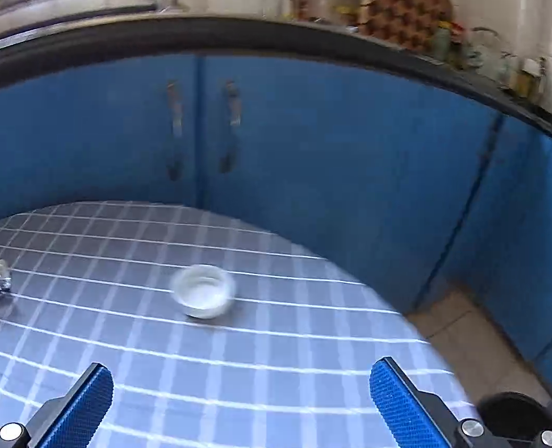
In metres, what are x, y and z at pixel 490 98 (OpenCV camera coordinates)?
(0.494, -0.306, 0.579)

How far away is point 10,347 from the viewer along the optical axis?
146 millimetres

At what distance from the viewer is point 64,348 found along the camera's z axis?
158 mm

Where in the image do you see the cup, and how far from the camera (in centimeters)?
(203,291), 21.0 centimeters

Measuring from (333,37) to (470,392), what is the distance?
3.389 feet

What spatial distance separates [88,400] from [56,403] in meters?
0.012

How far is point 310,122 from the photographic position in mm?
408

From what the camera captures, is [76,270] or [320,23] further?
[320,23]

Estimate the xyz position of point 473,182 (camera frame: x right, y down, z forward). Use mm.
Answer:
(518, -127, 729)

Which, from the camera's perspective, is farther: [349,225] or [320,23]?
[320,23]

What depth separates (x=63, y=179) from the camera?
288mm

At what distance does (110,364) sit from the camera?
0.157 m

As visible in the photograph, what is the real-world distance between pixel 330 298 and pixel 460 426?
0.165 m

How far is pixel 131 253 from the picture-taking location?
238mm

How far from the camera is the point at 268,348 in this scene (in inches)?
7.30

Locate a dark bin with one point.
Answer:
[514, 413]

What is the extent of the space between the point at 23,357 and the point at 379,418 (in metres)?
0.224

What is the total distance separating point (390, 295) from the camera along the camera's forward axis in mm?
844

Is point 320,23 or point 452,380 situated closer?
point 452,380
